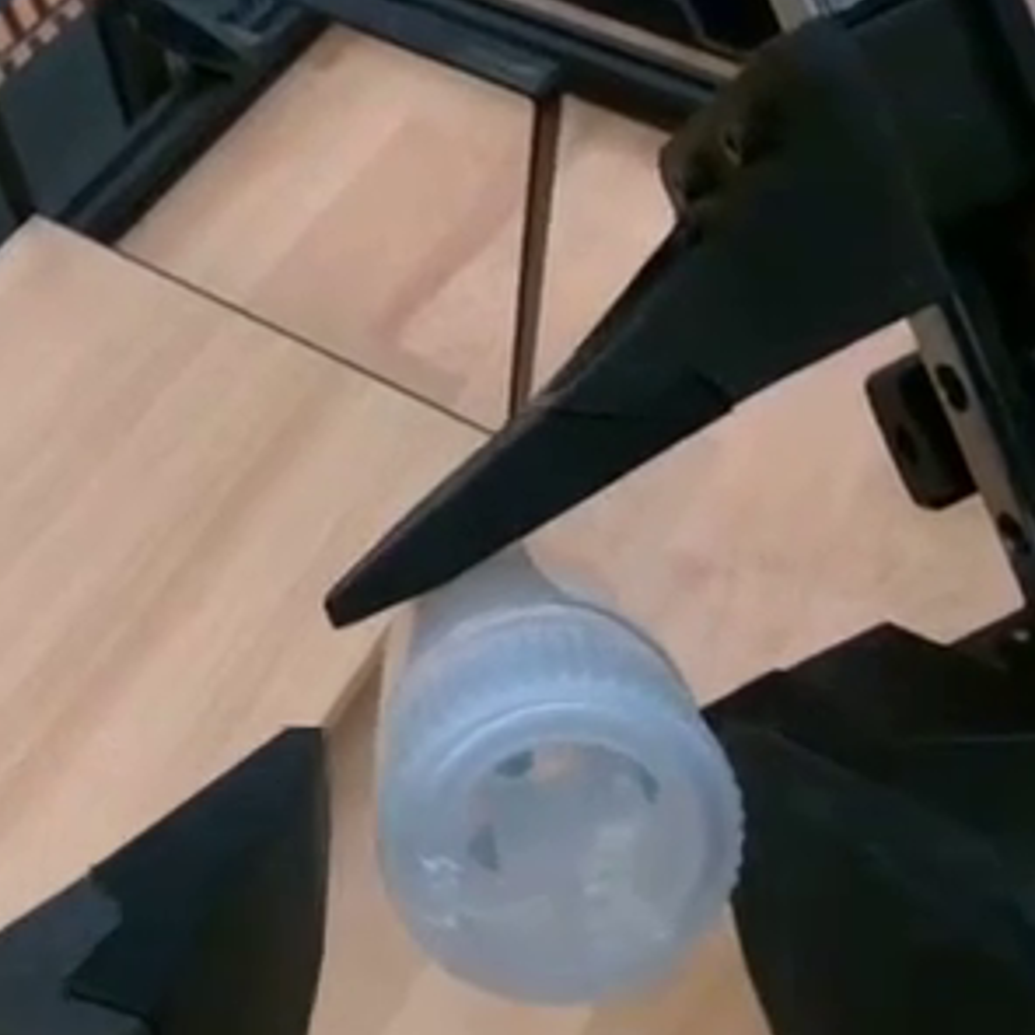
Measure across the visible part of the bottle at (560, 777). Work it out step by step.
Physical size ≈ 2.9 cm
Edge pixels: (382, 877), (693, 703)
Size in the image = sqrt((693 - 382)^2 + (877 - 703)^2) = 356 px
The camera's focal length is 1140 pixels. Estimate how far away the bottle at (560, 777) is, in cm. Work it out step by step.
Depth = focal length * physical size / size in the image = 1140 * 2.9 / 356 = 9.3 cm
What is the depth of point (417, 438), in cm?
34.9
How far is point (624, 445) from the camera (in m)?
0.121
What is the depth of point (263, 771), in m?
0.093
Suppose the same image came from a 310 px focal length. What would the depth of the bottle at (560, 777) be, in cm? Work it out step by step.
Depth = focal length * physical size / size in the image = 310 * 2.9 / 356 = 2.5 cm
